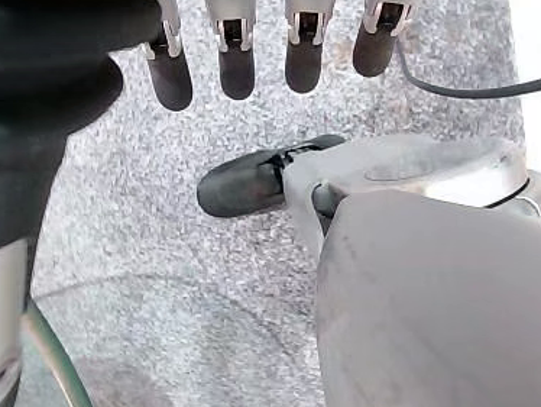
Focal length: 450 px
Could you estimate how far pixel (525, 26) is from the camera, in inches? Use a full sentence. From where the picture was taken, pixel (525, 26) is about 23.4 inches away.
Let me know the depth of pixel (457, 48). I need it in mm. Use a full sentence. Pixel (457, 48) sits 592 millimeters from the camera.
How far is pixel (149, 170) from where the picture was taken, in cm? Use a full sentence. Looking through the camera, pixel (149, 170) is about 57.3 centimeters away.
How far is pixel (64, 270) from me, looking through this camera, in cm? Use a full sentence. From where the picture was taken, pixel (64, 270) is about 57.7 centimeters away.
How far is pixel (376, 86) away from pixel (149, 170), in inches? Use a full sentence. Between pixel (376, 86) and pixel (149, 170), the distance is 12.2 inches.
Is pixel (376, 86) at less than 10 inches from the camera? nope
